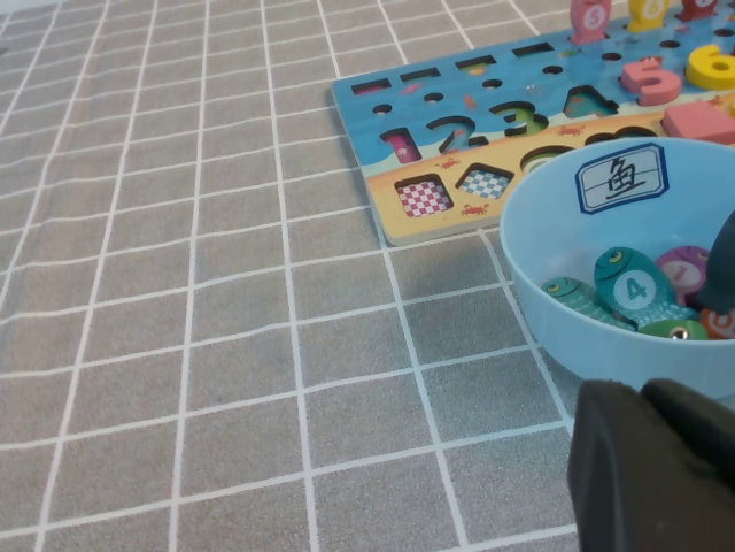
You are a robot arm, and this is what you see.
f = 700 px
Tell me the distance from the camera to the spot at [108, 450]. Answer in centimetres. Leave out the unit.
30.3

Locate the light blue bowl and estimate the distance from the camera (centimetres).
[539, 242], 32.4 cm

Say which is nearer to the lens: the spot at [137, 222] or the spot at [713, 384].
spot at [713, 384]

